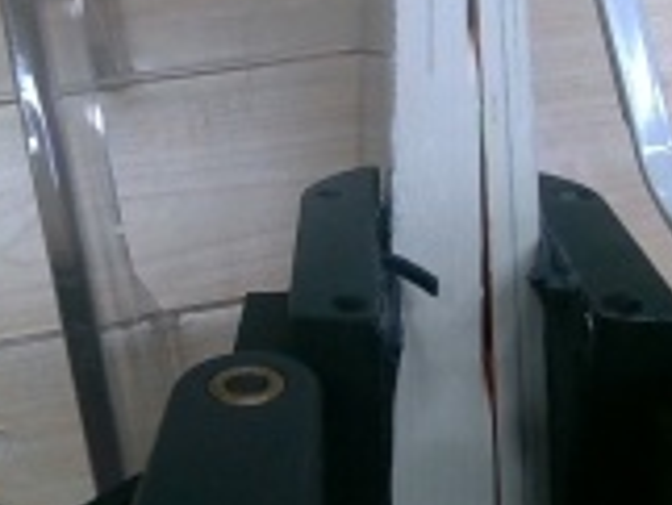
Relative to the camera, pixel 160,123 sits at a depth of 217 mm.
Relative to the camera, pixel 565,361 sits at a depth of 84 mm.
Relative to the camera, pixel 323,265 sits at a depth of 88 mm.
